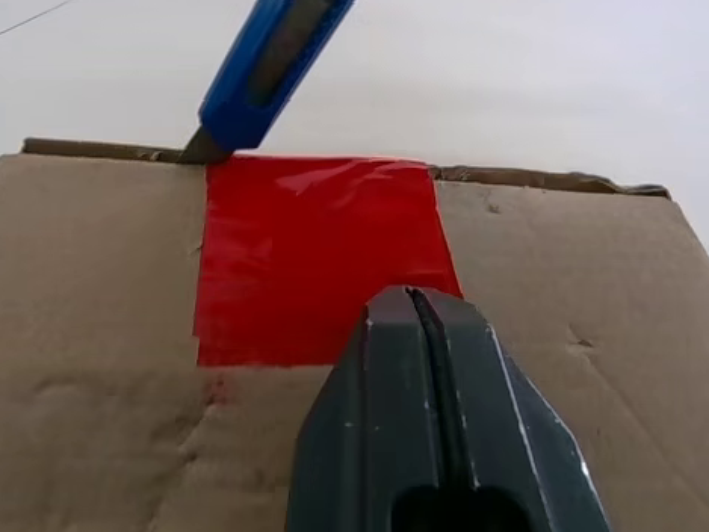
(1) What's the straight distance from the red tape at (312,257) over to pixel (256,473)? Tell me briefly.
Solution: They're about 1.6 inches apart.
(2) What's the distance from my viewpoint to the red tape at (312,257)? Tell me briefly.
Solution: 4.3 inches or so.
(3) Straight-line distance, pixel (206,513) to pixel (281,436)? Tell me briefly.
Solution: Just about 0.6 inches.
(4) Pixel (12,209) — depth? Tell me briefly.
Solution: The depth is 4.3 inches.
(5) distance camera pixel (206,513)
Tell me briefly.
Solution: It's roughly 3.1 inches from the lens.
